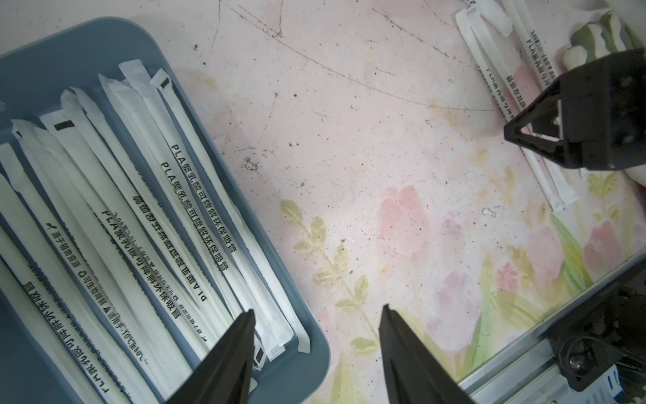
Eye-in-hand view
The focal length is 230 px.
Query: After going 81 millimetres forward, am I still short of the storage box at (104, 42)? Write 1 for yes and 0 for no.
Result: 1
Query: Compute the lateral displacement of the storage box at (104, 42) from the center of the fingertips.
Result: 142 millimetres left.
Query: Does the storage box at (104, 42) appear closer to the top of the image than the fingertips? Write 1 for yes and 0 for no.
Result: 1.
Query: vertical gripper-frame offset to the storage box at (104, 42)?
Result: 107 millimetres up.
